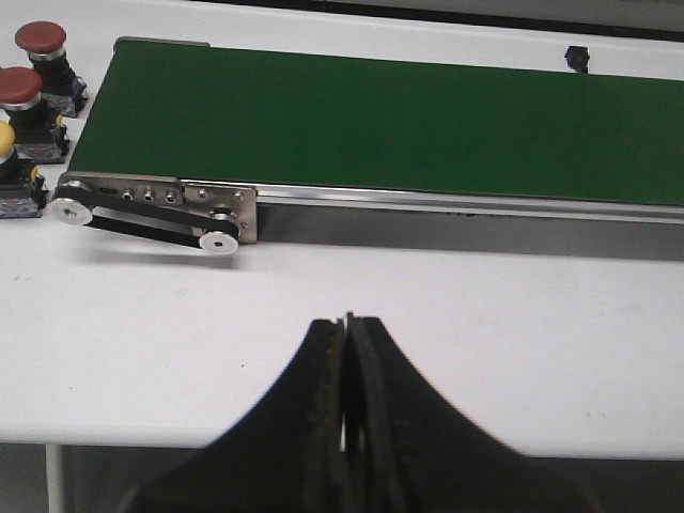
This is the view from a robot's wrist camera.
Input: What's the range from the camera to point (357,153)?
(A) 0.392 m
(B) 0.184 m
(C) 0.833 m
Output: A
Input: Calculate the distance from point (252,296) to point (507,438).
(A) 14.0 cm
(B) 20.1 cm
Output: B
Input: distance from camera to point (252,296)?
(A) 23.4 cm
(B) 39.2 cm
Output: B
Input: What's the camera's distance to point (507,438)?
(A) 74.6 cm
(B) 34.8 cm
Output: B
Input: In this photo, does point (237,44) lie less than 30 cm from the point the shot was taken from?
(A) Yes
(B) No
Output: B
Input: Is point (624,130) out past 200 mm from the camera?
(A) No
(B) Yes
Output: B
